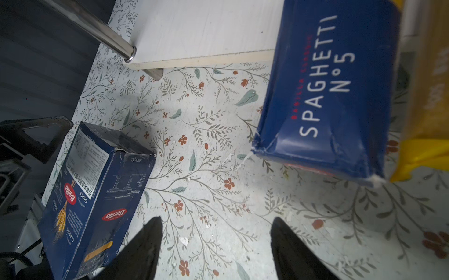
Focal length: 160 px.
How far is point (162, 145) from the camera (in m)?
0.28
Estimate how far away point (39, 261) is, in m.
0.38
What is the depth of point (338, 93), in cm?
8.2
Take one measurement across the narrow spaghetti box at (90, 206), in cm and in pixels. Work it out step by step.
Actual span ≈ 15.5 cm
Opposite edges: (52, 190), (129, 223)
Apparent span = √((129 - 52)² + (223 - 190)²) = 84 px
